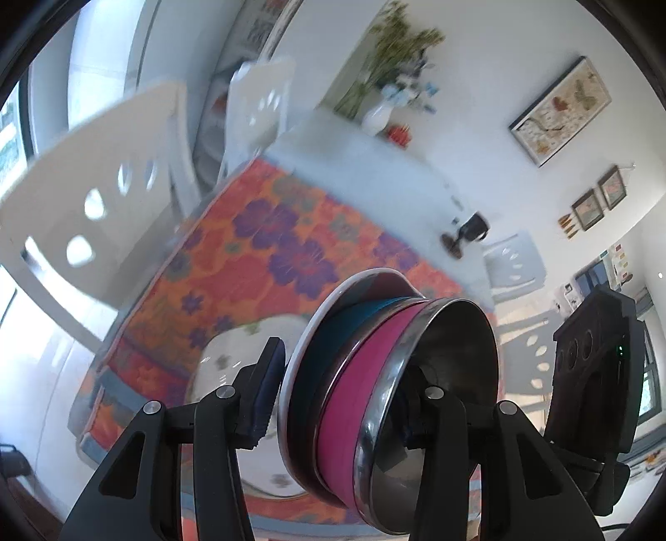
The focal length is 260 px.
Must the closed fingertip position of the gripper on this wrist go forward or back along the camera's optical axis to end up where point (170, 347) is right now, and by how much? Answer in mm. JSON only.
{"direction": "forward", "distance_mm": 104}

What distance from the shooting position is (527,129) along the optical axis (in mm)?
717

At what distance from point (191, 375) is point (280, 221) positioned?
27.1 centimetres

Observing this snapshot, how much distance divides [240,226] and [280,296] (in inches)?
4.85

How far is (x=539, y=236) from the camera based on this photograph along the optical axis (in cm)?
111.1

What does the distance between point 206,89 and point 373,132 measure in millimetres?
798

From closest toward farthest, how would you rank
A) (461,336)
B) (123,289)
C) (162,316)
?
(461,336)
(162,316)
(123,289)

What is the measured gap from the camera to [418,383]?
9.0cm

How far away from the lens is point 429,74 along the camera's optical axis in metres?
0.703

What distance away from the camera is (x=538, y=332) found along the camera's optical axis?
70.0 centimetres

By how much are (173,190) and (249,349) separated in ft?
1.134

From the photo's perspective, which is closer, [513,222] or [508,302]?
[508,302]

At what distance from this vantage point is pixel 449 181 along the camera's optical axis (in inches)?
41.69

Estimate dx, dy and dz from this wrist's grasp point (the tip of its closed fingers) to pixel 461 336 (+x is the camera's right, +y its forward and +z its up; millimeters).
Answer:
(80, 8, -1)

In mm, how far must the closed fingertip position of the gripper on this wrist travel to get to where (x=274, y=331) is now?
151

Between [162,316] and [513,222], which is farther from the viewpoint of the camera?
[513,222]

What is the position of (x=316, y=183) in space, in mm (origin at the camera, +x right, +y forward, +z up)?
(-30, 525, 202)

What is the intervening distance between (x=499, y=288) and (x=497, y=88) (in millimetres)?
860

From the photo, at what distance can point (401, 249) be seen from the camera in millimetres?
541

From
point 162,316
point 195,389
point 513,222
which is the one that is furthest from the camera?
point 513,222

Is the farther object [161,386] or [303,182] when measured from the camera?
[303,182]

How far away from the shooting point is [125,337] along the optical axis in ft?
0.684

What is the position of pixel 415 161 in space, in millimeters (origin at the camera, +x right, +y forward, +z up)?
(359, 961, 490)

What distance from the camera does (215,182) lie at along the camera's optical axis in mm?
1134

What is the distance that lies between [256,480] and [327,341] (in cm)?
18.4

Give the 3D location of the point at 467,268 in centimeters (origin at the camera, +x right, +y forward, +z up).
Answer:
(41.5, 69.8, 2.9)

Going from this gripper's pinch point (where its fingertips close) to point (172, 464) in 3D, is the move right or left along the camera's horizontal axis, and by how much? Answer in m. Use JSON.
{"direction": "left", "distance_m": 0.050}
